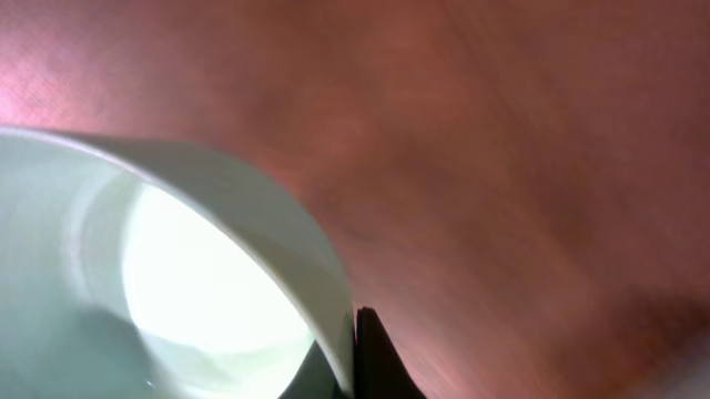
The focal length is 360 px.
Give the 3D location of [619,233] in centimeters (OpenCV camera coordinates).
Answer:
(14.2, 1.7, 19.1)

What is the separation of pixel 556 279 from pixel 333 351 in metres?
0.172

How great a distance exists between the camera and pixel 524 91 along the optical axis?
173 mm

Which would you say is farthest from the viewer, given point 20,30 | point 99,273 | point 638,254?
point 638,254

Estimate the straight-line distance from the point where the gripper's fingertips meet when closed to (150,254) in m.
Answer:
0.073

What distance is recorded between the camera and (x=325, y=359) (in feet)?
0.217

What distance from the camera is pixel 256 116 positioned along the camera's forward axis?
6.79 inches

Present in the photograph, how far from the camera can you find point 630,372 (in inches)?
8.31

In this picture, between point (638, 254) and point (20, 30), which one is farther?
point (638, 254)

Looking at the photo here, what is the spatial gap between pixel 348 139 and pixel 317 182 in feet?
0.086

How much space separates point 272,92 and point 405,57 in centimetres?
6.5

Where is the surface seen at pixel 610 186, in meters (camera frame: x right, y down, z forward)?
(0.132, -0.007, 0.185)

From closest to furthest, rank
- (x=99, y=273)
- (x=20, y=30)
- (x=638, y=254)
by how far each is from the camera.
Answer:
(x=99, y=273), (x=20, y=30), (x=638, y=254)

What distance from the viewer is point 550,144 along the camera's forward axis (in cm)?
18.0

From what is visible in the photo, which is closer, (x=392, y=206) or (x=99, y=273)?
(x=99, y=273)

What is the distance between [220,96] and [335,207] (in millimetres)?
77

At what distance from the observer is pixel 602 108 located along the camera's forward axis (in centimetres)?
17.6

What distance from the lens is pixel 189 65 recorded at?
0.546ft

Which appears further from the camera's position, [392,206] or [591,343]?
[591,343]

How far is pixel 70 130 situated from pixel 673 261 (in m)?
0.320

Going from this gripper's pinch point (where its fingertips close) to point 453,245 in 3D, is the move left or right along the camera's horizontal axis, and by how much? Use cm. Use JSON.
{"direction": "right", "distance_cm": 5.2}

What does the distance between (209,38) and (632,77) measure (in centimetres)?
20.3

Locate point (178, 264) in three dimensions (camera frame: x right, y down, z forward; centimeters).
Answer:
(-5.9, 2.1, 11.9)

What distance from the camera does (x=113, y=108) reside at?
17.0cm

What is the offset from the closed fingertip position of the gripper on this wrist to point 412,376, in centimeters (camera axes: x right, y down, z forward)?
(3.4, 6.8, 11.2)

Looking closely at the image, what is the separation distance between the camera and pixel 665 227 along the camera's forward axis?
0.628 ft

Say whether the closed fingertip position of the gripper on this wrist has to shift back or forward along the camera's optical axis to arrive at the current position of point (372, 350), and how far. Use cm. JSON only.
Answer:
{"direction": "back", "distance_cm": 2.6}
